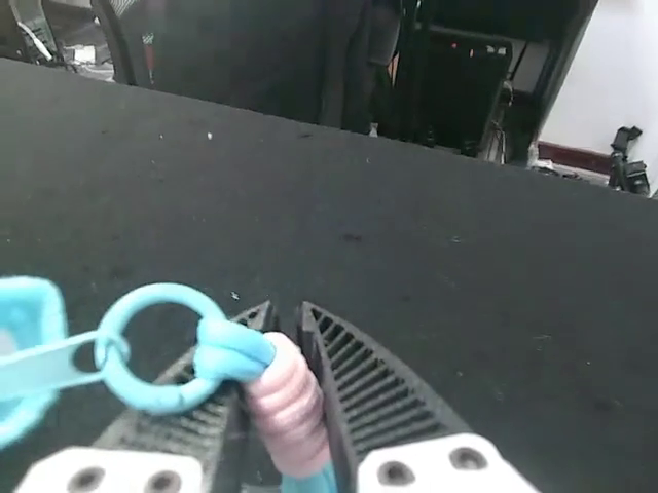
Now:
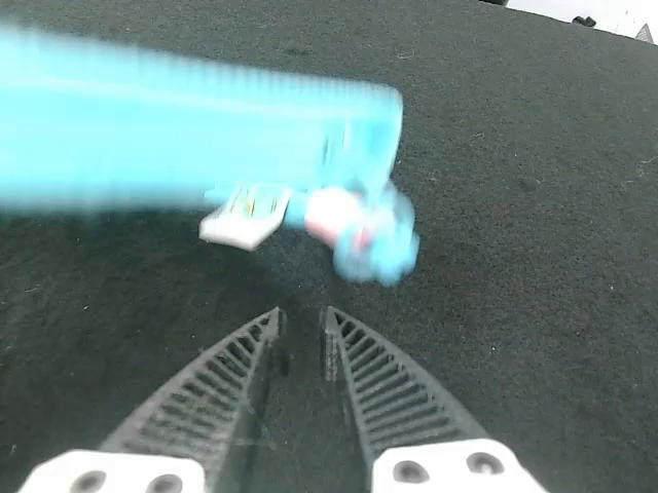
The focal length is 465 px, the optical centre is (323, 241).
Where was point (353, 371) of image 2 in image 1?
on the gripper
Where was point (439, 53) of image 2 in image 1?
[486, 240]
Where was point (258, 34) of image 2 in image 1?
[309, 221]
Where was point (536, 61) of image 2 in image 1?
[587, 247]
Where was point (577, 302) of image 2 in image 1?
out of view
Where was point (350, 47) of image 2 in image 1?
[396, 234]
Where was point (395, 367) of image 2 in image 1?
on the gripper
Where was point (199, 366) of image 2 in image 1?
on the gripper
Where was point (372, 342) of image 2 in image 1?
on the gripper
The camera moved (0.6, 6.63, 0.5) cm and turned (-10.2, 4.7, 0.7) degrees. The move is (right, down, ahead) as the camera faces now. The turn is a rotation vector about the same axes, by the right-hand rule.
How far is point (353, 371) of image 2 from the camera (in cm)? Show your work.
In image 1: it moves with the camera, so can't triangulate
Depth by eye ≈ 10.4 cm
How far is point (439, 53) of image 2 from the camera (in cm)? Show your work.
In image 1: (486, 240)
Lens distortion: small
With the camera's turn undone = (486, 240) rotated by (10.2, -4.7, -0.7) degrees = (446, 156)
Parallax in y = 156 - 53 = 103 px
Pixels from centre = 156 - 241 = -85 px
Depth = (focal length · move down - pixels from centre · move ahead) / parallax = (465 · 6.63 - (-85) · 0.5) / 103 = (3082.95 - (-42.5)) / 103 = 3125.45 / 103 = 30.3 cm
